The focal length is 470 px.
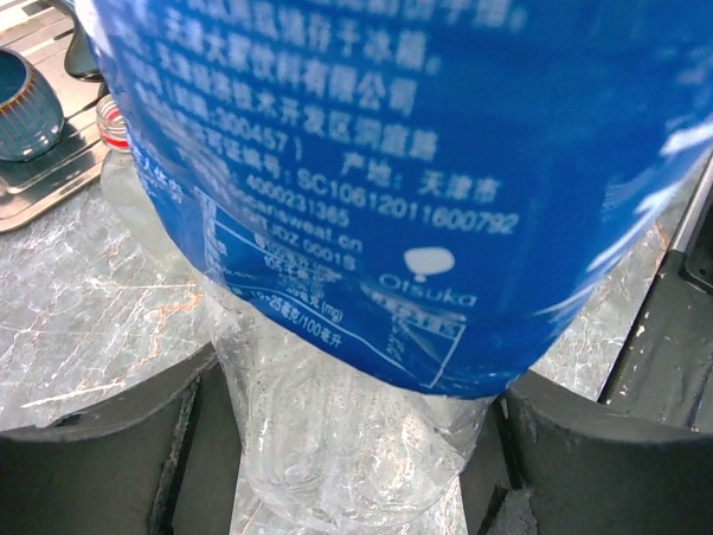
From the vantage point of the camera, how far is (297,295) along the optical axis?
0.072 meters

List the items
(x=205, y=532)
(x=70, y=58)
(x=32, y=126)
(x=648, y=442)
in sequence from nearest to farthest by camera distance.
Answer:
1. (x=648, y=442)
2. (x=205, y=532)
3. (x=32, y=126)
4. (x=70, y=58)

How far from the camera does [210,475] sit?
0.101 metres

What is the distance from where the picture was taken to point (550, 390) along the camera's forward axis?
9.1 centimetres

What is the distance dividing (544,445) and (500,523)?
33 mm

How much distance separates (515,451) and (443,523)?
26.0cm

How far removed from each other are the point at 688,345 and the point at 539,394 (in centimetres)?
37.7

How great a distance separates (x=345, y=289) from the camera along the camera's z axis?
0.066 m

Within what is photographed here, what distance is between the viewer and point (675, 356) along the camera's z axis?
1.220 feet

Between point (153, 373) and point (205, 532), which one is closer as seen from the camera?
point (205, 532)

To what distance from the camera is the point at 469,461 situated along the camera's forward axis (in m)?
0.113

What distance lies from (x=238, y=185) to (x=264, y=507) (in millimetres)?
296

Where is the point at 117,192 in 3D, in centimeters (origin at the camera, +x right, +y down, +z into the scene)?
(-14.5, -4.6, 28.0)

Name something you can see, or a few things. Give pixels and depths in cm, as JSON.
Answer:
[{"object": "blue label", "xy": [385, 166], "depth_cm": 5.1}]

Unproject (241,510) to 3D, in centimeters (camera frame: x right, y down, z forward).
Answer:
(-7.5, 15.9, 29.9)

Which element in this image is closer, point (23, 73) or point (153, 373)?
point (153, 373)

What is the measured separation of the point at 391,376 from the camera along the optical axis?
76mm

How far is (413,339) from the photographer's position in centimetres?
6.8
